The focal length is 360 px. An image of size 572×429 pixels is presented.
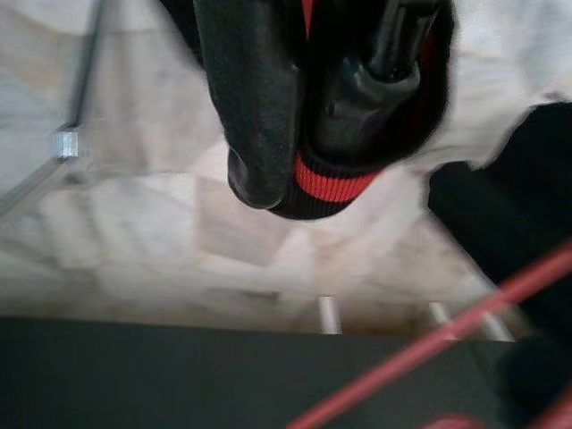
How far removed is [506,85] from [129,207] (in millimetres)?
923

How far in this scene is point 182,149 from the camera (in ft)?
2.708

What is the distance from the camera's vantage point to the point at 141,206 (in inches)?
35.59

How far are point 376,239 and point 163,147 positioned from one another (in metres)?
0.609

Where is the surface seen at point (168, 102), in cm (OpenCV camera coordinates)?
(-24.9, -25.4, 76.7)

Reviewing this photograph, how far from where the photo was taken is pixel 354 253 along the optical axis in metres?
1.039

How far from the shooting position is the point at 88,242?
96.2 centimetres

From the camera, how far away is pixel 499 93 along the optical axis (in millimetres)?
783

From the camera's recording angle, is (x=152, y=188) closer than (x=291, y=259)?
Yes

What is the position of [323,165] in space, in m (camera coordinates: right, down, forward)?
(0.007, -0.010, 0.065)

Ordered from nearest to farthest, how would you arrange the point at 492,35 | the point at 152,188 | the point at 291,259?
1. the point at 492,35
2. the point at 152,188
3. the point at 291,259

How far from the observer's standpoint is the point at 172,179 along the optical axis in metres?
0.866

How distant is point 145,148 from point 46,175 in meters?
0.374

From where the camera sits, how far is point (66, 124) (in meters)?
0.495

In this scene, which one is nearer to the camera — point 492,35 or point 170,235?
point 492,35

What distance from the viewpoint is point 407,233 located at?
3.275 ft

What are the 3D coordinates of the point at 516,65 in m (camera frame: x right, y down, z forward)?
(0.487, -0.327, 0.748)

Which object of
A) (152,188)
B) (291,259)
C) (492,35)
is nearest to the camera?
(492,35)

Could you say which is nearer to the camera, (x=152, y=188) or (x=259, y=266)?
(x=152, y=188)

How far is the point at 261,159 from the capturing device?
0.066 metres

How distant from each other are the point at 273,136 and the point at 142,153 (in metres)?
0.844

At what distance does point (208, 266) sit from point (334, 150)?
1.019m
